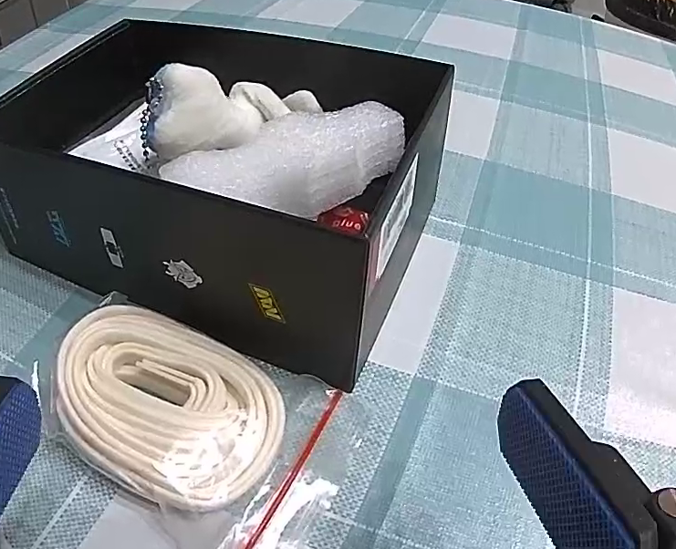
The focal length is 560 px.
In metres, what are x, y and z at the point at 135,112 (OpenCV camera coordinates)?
(-0.099, -0.079, 0.254)

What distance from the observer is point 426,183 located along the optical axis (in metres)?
0.223

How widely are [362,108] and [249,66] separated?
76 mm

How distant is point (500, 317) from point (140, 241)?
0.144m

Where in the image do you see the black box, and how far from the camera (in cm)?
(208,255), 17.5 cm

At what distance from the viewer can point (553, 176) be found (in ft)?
0.963

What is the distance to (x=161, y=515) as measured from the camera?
161 mm

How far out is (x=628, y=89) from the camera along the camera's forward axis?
0.378 metres

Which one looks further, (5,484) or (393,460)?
(393,460)

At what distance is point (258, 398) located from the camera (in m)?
0.177

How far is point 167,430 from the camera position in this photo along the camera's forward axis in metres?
0.162

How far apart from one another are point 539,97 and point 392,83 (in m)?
0.175

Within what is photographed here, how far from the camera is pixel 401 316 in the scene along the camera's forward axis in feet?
0.734

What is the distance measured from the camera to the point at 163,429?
0.532 ft

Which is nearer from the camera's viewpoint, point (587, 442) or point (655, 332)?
point (587, 442)

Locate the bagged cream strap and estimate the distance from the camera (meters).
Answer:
[171,419], 0.165 meters

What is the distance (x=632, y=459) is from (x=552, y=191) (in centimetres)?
15.4

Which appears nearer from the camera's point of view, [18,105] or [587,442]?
[587,442]

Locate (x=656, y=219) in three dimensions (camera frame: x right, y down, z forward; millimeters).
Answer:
(176, -26, 272)
